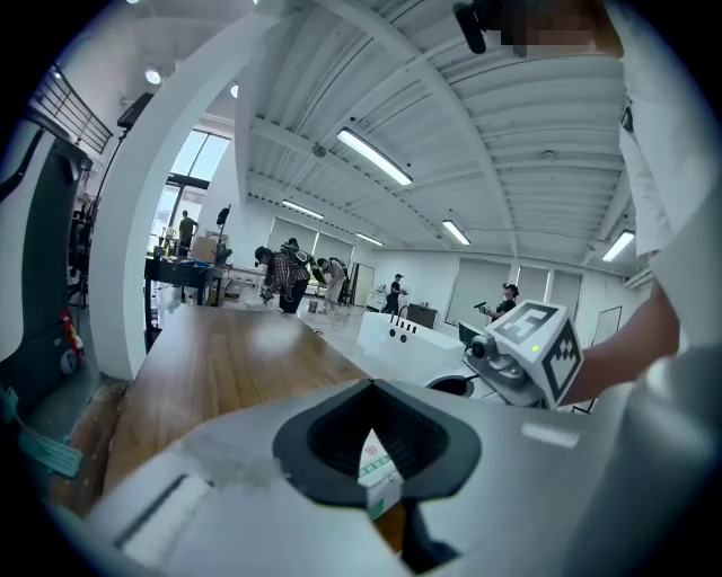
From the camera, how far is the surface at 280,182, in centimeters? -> 333.9 cm
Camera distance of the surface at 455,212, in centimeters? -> 301.3 cm
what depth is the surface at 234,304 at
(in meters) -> 2.743 m
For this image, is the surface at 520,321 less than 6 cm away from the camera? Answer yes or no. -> no
